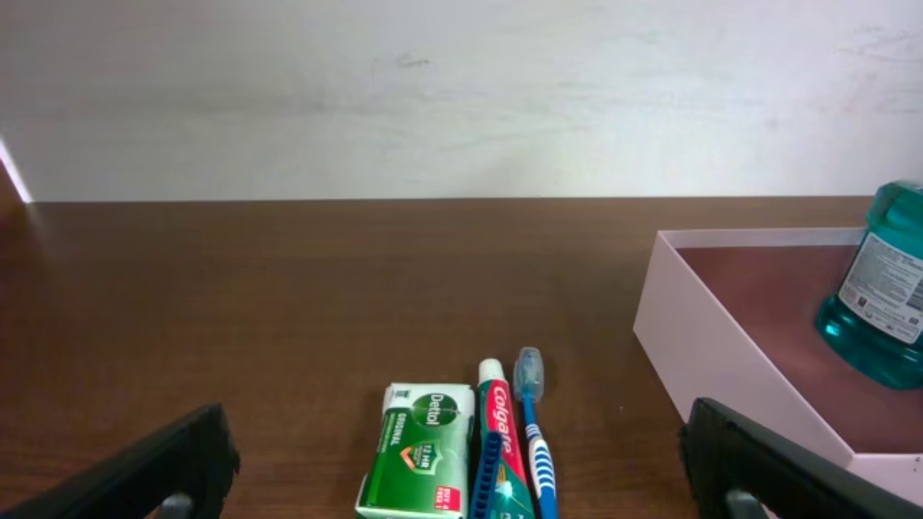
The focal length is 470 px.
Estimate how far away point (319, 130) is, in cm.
56.5
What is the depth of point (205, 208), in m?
0.585
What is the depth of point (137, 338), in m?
0.374
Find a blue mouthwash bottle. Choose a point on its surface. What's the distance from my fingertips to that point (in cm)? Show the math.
Where the fingertips would meet: pixel (458, 426), depth: about 9.5 cm
Blue mouthwash bottle: pixel (870, 319), depth: about 32.8 cm
Ahead = object depth - fingertip depth = 32.8 - 9.5 = 23.3 cm
Right of the fingertips: about 29.0 cm
Down from the fingertips: about 0.8 cm
Total distance = sqrt(ahead^2 + right^2 + down^2) = sqrt(23.3^2 + 29.0^2 + 0.8^2) = 37.2 cm
